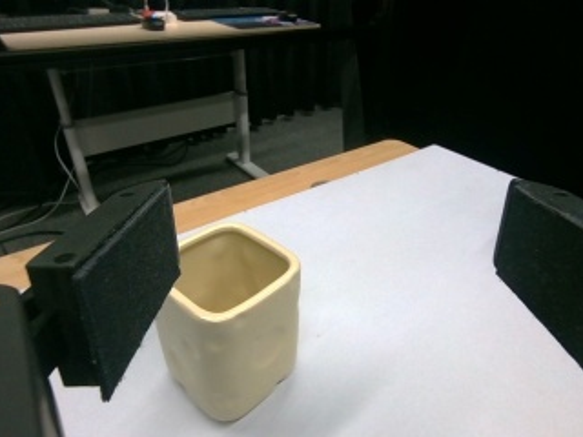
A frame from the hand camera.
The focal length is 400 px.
* **more distant: the spot at pixel (168, 46) or the spot at pixel (423, 292):** the spot at pixel (168, 46)
* **farther target (the spot at pixel (53, 208), the spot at pixel (121, 155)):** the spot at pixel (121, 155)
* **the spot at pixel (372, 416) observed depth:** 11.1 in
* **viewer distance to the spot at pixel (237, 82):** 74.0 in
* **range to the spot at pixel (234, 377):** 9.8 in
* **straight-line distance the spot at pixel (237, 82) to the spot at pixel (121, 155):** 32.7 in
* **Euclidean the spot at pixel (53, 208)–the spot at pixel (423, 292):** 73.2 in
